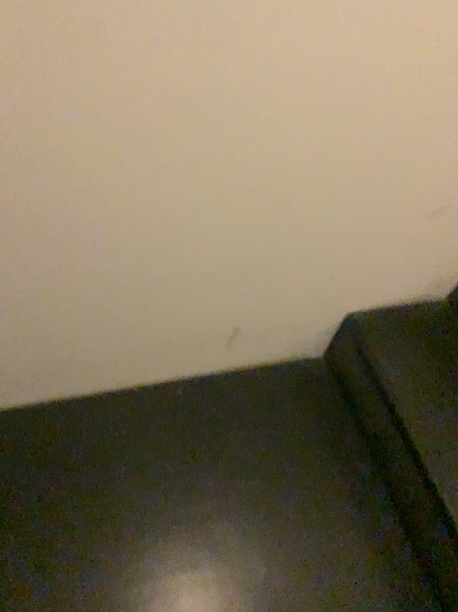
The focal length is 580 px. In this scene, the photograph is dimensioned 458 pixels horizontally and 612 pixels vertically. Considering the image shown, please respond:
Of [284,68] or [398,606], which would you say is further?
[398,606]

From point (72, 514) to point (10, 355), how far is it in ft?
1.10

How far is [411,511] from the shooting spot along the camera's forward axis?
3.86 ft

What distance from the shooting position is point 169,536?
1143mm

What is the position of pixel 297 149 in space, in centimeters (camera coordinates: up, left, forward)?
(24, -10, 89)

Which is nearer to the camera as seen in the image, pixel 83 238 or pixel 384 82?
pixel 384 82

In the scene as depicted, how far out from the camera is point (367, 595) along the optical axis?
1141 mm

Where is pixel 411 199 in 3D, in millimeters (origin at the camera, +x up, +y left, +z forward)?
(192, -330, 1067)

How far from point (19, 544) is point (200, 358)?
20.5 inches

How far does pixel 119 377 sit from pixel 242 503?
0.37 metres

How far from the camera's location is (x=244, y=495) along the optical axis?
122cm

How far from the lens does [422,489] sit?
3.78 feet

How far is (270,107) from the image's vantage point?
0.81 metres

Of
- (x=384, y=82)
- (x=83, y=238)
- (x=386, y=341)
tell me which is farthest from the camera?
(x=386, y=341)

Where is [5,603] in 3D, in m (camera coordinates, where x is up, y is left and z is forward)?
(-0.53, 0.40, 1.02)

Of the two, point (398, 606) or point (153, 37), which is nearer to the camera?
point (153, 37)

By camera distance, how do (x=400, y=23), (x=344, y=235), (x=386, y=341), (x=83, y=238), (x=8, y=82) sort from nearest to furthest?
(x=8, y=82) → (x=400, y=23) → (x=83, y=238) → (x=344, y=235) → (x=386, y=341)

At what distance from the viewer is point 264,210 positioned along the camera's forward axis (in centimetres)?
98

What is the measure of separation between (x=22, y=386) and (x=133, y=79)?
71 centimetres

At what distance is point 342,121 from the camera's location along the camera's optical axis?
87 cm

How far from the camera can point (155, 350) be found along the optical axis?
4.03ft

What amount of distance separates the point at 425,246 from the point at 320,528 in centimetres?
62

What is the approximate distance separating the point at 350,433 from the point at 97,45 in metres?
1.01
